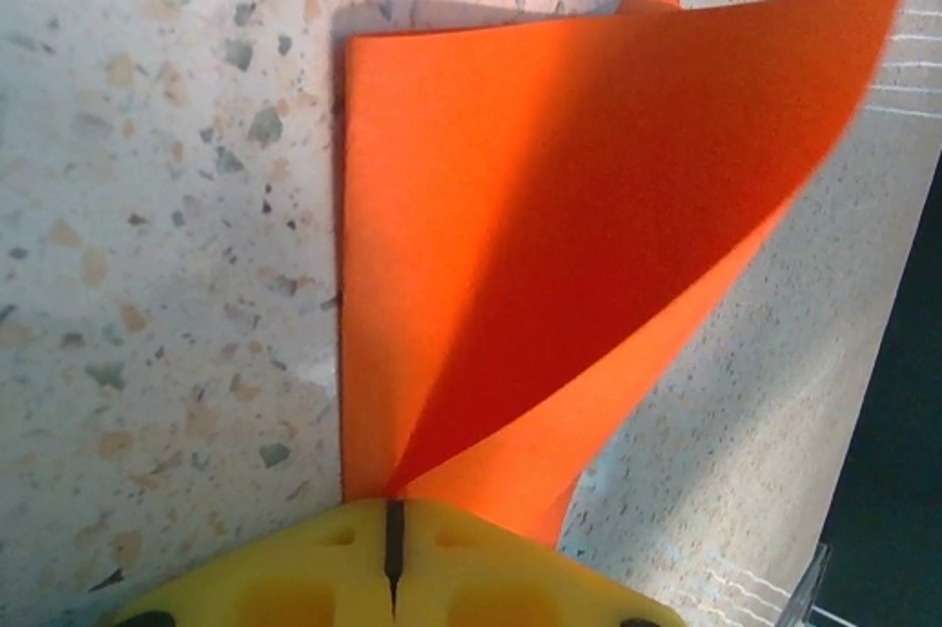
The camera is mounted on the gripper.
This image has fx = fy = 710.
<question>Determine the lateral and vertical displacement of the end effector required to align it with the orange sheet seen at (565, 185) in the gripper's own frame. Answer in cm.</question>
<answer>You'd move 2.2 centimetres to the right and 4.1 centimetres up.</answer>
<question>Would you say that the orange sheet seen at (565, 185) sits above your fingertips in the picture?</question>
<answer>Yes.</answer>
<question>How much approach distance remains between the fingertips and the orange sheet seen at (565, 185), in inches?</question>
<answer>Approx. 0.8 inches.</answer>
